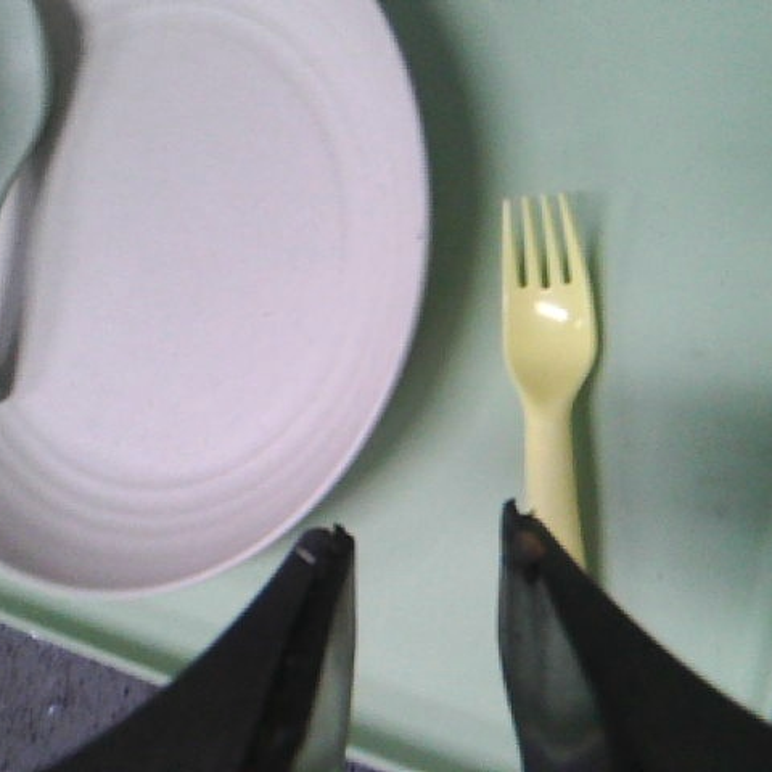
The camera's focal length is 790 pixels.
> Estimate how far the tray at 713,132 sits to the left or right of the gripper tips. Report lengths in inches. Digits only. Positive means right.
2.9
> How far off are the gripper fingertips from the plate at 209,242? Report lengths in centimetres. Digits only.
17.5
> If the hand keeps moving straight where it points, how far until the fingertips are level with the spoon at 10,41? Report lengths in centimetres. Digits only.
20.4
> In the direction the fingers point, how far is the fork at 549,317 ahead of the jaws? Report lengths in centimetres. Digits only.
10.7
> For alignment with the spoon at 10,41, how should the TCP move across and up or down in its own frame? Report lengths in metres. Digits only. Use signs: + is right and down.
(-0.144, -0.080)
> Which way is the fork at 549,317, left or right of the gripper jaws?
right
